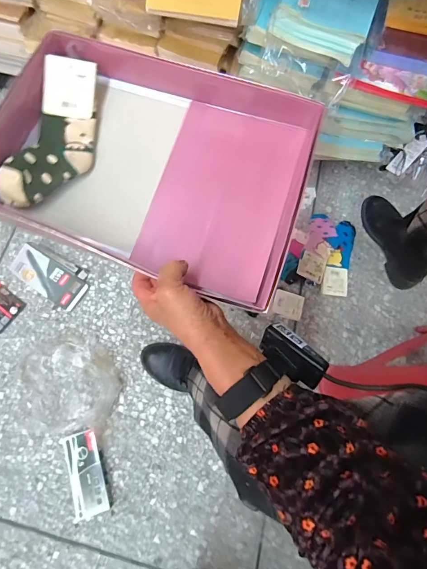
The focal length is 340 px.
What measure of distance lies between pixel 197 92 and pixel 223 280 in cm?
25.5

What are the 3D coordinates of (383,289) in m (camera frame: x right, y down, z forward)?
(0.440, 0.005, 0.930)

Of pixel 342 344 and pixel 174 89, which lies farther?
pixel 342 344

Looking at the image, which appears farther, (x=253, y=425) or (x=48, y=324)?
(x=48, y=324)

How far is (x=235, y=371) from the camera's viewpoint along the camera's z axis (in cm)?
33.5

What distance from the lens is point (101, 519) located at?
76.1cm

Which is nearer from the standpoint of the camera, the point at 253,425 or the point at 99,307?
the point at 253,425

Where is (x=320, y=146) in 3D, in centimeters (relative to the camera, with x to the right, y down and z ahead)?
(25.2, -33.6, 80.7)

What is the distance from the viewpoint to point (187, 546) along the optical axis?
2.509 feet

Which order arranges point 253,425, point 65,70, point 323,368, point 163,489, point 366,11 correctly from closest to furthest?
point 253,425 < point 323,368 < point 65,70 < point 366,11 < point 163,489

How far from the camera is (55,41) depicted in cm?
40.7

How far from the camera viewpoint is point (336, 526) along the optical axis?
27.2 centimetres

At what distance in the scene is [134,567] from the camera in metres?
0.748

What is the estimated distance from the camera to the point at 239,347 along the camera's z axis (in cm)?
34.7

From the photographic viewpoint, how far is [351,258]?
3.068 feet

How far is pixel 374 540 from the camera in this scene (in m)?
0.244

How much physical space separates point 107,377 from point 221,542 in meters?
0.412

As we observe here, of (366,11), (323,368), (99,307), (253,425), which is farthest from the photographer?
(99,307)

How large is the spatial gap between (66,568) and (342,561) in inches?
28.23

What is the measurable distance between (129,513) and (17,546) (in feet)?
0.764

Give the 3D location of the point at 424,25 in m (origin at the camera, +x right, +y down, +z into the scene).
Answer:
(0.405, -0.504, 0.640)

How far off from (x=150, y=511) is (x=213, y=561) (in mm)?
158

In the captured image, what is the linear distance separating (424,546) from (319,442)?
0.087 m
